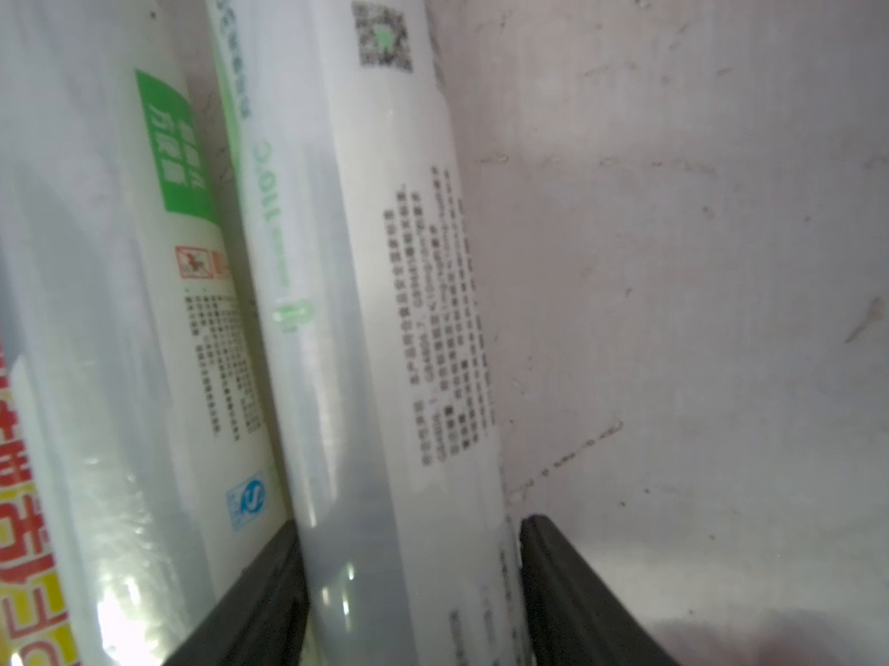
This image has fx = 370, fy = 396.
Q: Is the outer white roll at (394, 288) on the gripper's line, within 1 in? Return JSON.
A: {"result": false}
